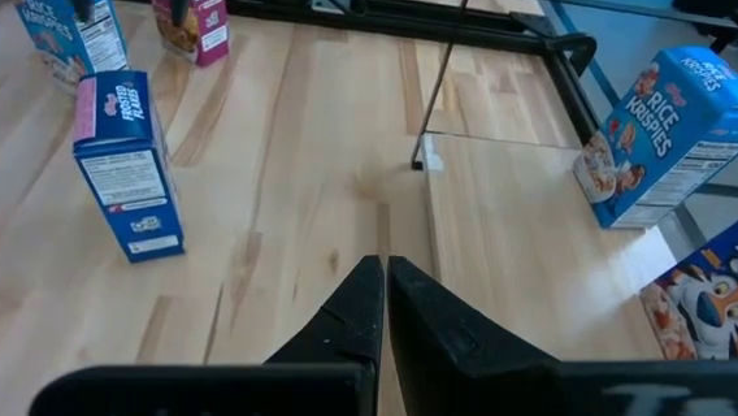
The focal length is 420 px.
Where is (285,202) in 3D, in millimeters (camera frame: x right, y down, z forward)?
(-74, -5, 372)

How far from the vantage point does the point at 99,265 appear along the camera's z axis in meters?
0.31

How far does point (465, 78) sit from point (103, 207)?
0.44 m

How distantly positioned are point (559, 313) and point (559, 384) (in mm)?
287

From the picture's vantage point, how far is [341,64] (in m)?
0.52

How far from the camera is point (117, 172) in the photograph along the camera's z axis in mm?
240

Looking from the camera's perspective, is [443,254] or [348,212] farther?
[348,212]

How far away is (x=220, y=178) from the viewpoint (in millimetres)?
378

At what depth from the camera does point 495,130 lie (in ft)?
1.59

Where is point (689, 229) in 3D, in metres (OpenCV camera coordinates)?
(1.236, 0.083, 1.667)

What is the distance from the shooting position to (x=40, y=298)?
0.934 ft

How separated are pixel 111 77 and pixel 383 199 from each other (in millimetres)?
234

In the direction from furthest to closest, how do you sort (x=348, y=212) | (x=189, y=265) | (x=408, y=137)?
(x=408, y=137), (x=348, y=212), (x=189, y=265)

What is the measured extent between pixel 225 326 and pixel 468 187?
219mm

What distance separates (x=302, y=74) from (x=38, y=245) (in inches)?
12.42

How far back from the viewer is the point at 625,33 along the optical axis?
277.1 cm

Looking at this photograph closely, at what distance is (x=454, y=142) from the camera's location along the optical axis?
391 millimetres

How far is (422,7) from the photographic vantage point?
23.81 inches

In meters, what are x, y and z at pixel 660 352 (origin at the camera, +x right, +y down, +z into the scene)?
(0.194, 0.097, 0.287)

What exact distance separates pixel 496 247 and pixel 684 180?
134 millimetres

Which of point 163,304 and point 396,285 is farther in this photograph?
point 163,304

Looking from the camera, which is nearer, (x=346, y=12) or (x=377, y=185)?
(x=377, y=185)

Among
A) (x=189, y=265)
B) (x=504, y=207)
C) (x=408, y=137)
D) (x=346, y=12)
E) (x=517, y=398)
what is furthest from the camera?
(x=346, y=12)
